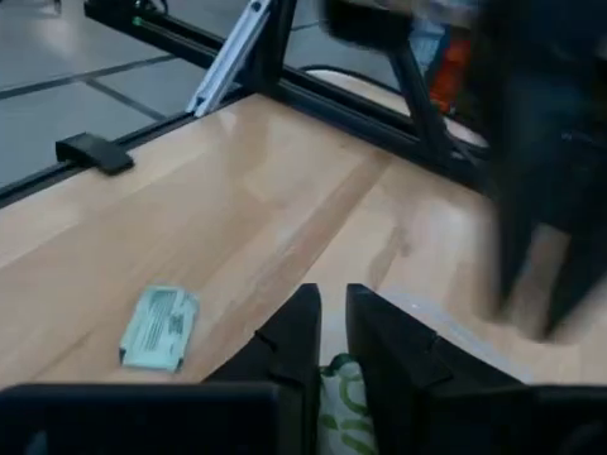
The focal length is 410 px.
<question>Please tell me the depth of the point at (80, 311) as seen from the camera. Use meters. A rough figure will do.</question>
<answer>I'd estimate 0.21 m.</answer>
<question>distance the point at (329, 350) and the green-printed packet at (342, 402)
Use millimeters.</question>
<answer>roughly 153 mm</answer>
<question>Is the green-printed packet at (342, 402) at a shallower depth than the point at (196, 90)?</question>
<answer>Yes.</answer>
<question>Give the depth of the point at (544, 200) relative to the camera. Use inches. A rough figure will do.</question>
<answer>Looks like 4 in.</answer>
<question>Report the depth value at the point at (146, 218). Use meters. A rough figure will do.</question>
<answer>0.28 m, roughly.</answer>
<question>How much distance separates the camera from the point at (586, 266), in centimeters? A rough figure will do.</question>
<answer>Close to 9 cm.</answer>
